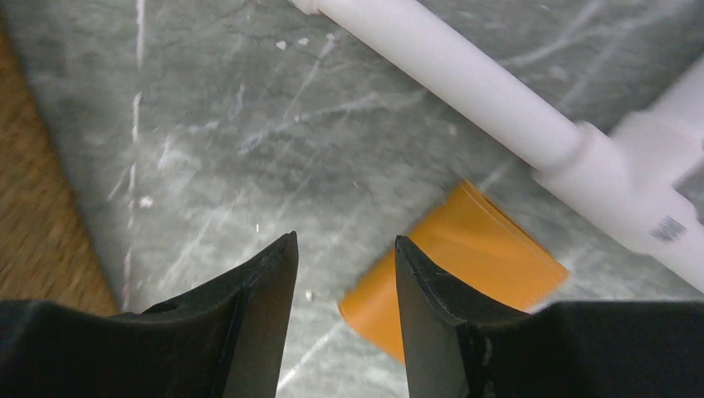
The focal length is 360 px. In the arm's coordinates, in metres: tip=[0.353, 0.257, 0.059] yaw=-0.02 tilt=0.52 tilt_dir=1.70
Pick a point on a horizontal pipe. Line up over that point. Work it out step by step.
Horizontal pipe: pixel (394, 25)
Spot straight below the gripper: (357, 197)
Offset right in the picture ≈ 0.017 m
Offset up in the picture ≈ 0.083 m
Picture right, in the arm's axes = (cos(yaw), sin(yaw)) = (cos(-0.02), sin(-0.02)) = (1.000, -0.020)
Picture up, in the arm's axes = (-sin(yaw), cos(yaw)) = (0.020, 1.000)
Move = offset right · picture right + offset up · picture up = 0.017 · (1.000, -0.020) + 0.083 · (0.020, 1.000) = (0.019, 0.083) m
Target = tip + move = (0.353, 0.257) + (0.019, 0.083) = (0.372, 0.340) m
Distance to move = √(0.019² + 0.083²) = 0.085 m
Lined up to begin with (within 0.02 m)? 0.085 ≥ 0.02, so no
